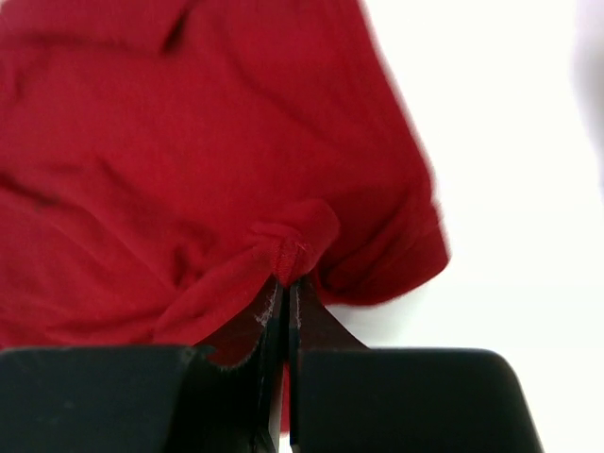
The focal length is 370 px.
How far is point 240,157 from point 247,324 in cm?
13.5

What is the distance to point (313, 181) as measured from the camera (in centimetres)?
19.7

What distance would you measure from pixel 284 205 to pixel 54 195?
6.54 inches

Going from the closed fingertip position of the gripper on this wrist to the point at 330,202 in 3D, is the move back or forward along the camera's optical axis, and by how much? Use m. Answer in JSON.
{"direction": "forward", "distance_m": 0.046}

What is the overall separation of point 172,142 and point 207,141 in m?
0.023

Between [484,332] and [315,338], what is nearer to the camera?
[315,338]

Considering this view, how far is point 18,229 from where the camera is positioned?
0.876 feet

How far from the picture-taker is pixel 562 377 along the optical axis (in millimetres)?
186

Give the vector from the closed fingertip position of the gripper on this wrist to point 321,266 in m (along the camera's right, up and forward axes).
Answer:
(0.014, 0.000, 0.047)

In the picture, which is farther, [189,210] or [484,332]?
[189,210]

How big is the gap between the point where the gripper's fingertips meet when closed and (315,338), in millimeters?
69

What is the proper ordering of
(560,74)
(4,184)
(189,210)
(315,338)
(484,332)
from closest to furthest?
(315,338) < (560,74) < (484,332) < (189,210) < (4,184)

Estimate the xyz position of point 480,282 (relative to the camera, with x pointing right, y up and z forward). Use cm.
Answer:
(9.0, -2.7, 18.8)

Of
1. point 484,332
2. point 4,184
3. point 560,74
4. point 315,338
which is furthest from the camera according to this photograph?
point 4,184

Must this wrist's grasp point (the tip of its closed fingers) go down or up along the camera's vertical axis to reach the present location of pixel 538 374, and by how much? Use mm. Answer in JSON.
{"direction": "down", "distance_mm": 55}

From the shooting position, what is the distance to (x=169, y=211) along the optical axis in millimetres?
226

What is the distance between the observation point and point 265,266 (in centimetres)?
20.1

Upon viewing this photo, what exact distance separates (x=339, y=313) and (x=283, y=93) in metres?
0.125

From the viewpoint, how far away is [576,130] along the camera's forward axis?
16.1 cm

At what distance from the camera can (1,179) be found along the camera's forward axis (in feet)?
0.855

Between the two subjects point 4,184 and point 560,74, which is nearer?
point 560,74

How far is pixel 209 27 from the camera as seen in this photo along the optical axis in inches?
7.79

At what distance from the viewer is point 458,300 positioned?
19.3cm

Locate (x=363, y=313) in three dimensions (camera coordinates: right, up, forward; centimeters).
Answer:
(3.4, -4.8, 21.1)

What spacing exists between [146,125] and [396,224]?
0.155 meters

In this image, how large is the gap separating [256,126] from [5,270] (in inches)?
8.98

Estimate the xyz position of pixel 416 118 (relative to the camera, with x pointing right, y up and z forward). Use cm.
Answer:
(5.4, 5.3, 17.9)
